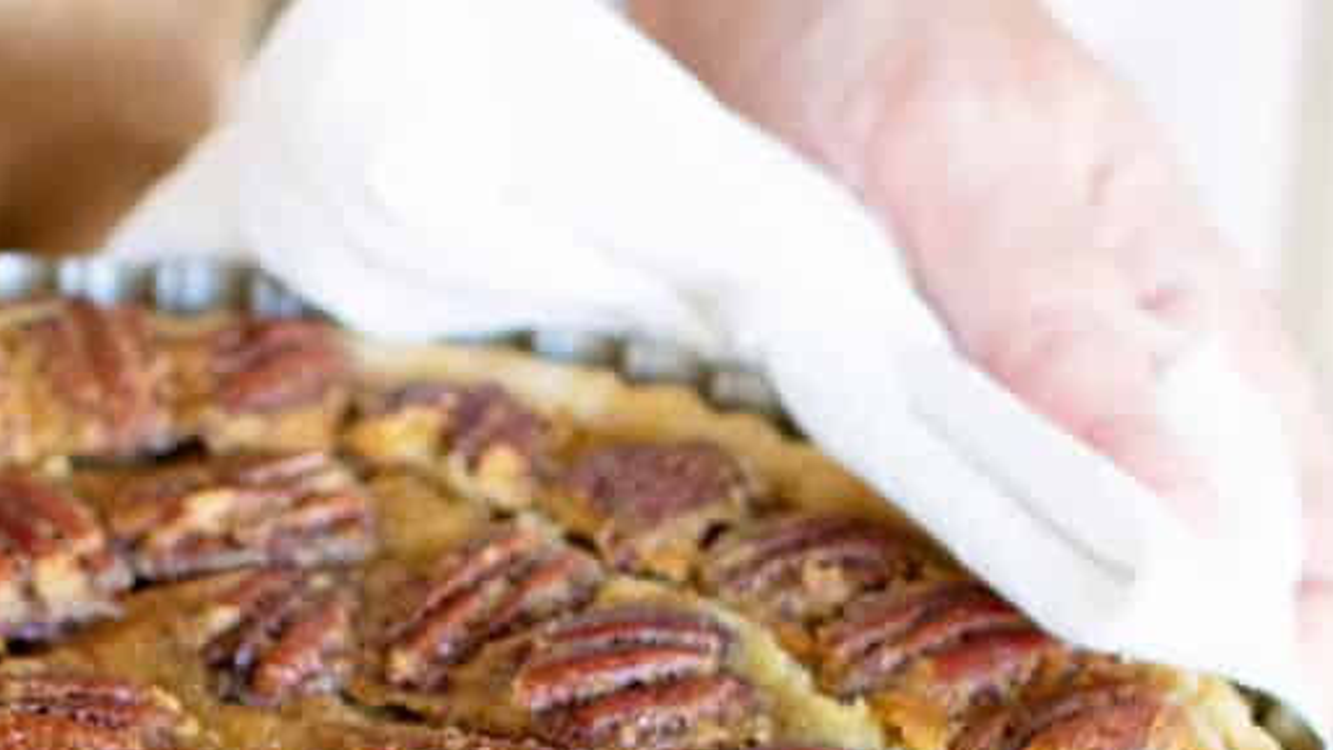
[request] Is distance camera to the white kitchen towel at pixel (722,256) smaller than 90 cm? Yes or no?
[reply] Yes
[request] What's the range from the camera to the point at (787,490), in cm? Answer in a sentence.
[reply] In this image, the depth of the point at (787,490) is roughly 57.5 cm.
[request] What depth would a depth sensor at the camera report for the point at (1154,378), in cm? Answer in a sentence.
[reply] The camera's distance to the point at (1154,378) comes out to 56.1 cm.
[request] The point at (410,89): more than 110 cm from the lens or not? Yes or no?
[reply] No
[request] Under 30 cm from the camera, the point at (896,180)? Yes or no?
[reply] No
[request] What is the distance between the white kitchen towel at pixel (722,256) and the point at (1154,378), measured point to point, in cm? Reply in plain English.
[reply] Straight-line distance, the white kitchen towel at pixel (722,256) to the point at (1154,378): 5.1 cm.
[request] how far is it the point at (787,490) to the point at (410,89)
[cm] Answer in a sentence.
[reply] A string stretched from the point at (787,490) to the point at (410,89) would measure 6.3 cm.
